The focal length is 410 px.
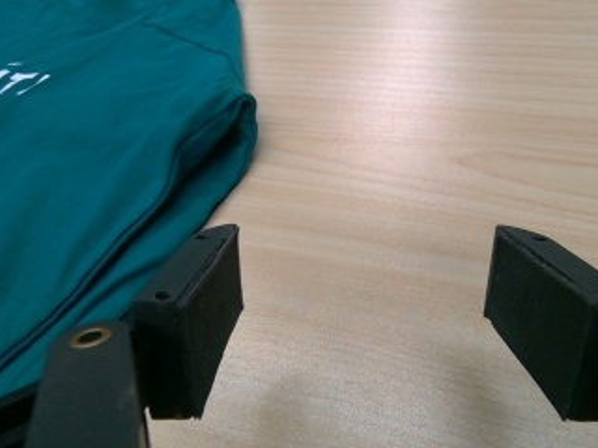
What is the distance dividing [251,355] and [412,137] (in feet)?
0.39

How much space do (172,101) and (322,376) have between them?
0.16m

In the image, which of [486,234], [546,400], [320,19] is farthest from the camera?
[320,19]

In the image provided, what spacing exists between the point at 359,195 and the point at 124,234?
0.09m

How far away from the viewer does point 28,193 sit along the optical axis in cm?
18.5

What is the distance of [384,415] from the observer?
0.11 m

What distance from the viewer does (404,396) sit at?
0.362ft

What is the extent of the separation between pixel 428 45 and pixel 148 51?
174 millimetres

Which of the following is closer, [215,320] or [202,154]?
[215,320]

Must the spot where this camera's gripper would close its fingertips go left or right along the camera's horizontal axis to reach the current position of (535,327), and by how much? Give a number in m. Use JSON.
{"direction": "right", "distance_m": 0.030}

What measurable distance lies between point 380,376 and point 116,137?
164mm

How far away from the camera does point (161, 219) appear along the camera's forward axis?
0.16m

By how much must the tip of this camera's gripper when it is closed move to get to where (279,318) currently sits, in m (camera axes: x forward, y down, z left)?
(0.021, 0.024, 0.023)

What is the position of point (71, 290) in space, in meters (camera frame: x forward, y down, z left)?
(0.146, 0.023, 0.078)

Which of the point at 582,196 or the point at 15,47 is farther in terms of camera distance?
the point at 15,47

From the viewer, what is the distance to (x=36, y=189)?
18.6cm

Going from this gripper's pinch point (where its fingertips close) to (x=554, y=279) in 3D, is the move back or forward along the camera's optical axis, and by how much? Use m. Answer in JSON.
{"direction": "back", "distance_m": 0.041}

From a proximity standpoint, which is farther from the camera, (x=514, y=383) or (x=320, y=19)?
(x=320, y=19)

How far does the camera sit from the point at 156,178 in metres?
0.17

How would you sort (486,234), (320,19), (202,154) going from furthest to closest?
(320,19), (202,154), (486,234)

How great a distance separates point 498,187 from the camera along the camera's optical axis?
0.513 ft

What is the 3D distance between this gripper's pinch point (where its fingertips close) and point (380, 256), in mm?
34

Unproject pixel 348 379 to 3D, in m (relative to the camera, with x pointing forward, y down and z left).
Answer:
(0.116, 0.045, -0.014)

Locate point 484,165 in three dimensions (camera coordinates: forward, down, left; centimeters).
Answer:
(16.6, -2.5, -7.8)

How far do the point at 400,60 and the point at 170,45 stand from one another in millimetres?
145

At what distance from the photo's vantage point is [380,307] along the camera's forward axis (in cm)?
12.9

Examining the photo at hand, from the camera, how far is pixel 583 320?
6.3 centimetres
